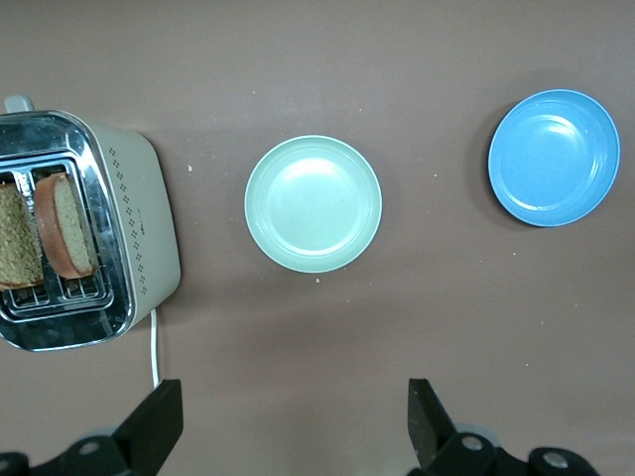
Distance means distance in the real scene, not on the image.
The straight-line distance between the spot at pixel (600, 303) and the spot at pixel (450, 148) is 36 cm.
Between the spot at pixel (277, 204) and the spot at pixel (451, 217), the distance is 27 cm.
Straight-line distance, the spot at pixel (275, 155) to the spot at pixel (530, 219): 39 cm.
